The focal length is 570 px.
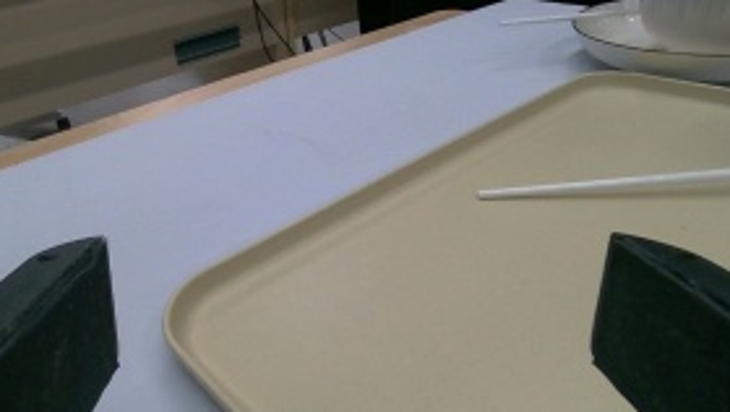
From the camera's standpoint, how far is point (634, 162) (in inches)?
13.28

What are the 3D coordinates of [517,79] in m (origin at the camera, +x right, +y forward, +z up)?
(0.119, 0.473, 0.100)

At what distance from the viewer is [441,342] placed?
217 millimetres

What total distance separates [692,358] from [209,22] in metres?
1.548

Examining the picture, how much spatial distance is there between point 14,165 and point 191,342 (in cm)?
25.6

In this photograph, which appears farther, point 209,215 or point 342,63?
point 342,63

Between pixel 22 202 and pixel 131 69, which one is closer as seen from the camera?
pixel 22 202

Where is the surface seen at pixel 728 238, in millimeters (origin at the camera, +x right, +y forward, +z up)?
(159, 271, -15)

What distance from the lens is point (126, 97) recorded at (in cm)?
138.4

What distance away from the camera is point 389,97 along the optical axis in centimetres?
44.9

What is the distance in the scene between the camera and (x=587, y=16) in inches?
19.67

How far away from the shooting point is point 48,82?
125.5 cm

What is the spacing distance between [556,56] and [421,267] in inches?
13.17

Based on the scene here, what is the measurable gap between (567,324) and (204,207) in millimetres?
195

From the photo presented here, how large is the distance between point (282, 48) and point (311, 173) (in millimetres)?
1385

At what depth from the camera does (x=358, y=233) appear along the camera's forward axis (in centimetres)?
28.2

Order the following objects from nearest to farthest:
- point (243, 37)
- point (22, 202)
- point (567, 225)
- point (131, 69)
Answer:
1. point (567, 225)
2. point (22, 202)
3. point (131, 69)
4. point (243, 37)

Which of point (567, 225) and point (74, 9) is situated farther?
point (74, 9)

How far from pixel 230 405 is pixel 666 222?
0.714 feet

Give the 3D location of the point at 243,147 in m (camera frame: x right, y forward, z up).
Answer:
(-0.083, 0.382, 0.040)

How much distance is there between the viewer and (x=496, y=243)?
27.2 centimetres

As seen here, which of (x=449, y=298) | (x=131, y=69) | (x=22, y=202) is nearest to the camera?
(x=449, y=298)

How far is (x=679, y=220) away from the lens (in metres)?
0.284
